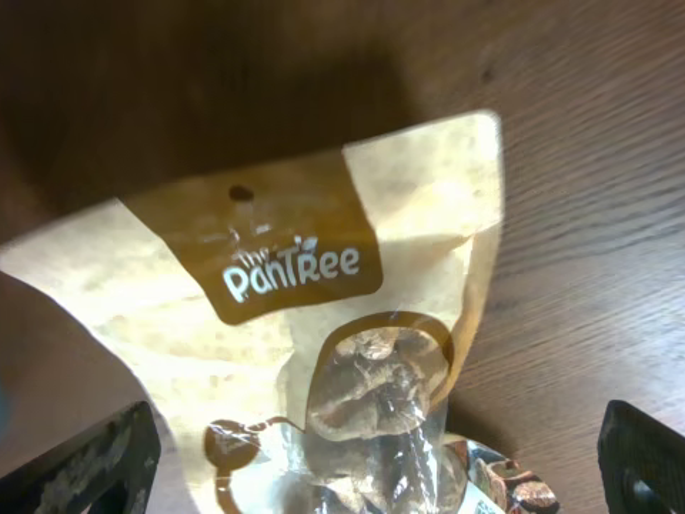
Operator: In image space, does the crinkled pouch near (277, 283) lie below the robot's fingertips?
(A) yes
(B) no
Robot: (B) no
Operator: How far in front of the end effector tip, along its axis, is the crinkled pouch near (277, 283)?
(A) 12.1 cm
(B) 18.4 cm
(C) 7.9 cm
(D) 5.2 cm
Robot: (C) 7.9 cm
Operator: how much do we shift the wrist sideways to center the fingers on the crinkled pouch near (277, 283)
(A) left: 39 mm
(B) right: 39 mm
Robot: (A) left: 39 mm
